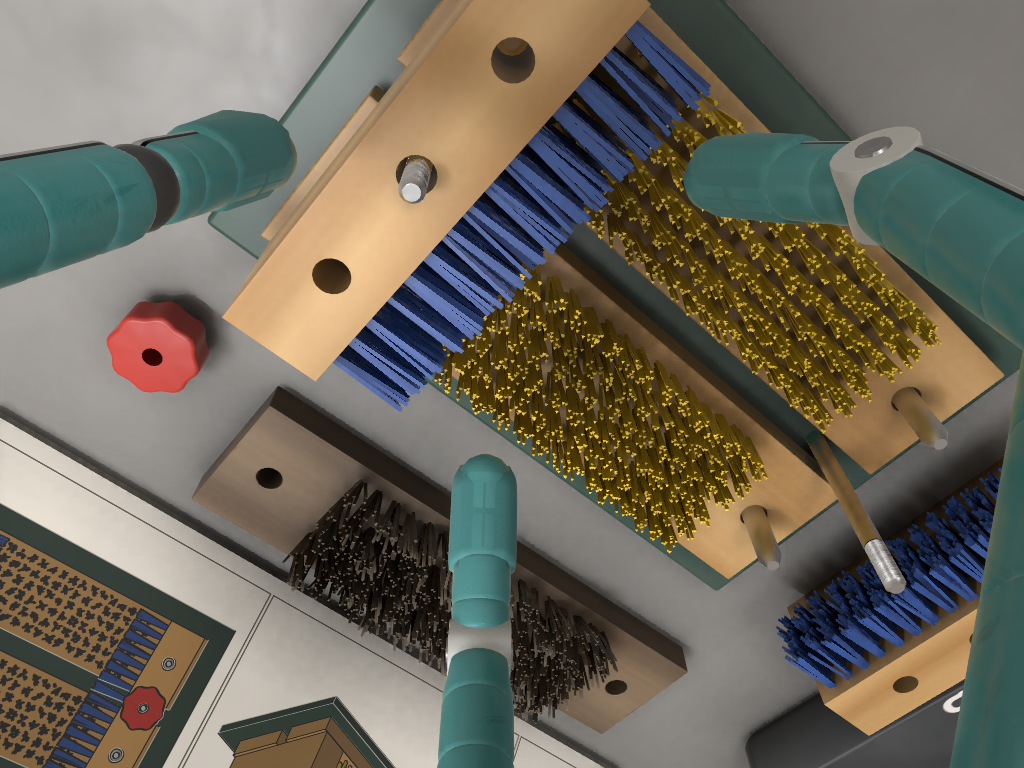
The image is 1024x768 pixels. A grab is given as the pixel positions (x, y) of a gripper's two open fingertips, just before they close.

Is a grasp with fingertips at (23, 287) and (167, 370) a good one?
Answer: No

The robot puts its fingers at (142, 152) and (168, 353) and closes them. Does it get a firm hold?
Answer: No

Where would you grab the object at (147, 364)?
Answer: [[98, 289], [234, 376]]

